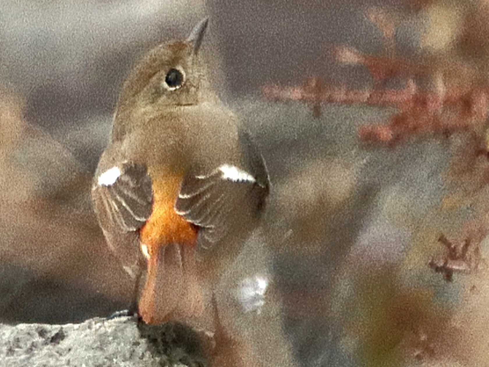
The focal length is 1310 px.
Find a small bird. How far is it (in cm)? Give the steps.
Location: (177, 183)
Edges: (177, 42), (177, 319)
Size in pixels = 319 - 42 = 277 px
True size: about 11.5 cm
Distance from the camera = focal length * true size / size in pixels = 1310 * 11.5 / 277 = 54.4 cm
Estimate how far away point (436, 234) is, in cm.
54.6
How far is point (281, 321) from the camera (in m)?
0.565
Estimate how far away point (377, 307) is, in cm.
55.3
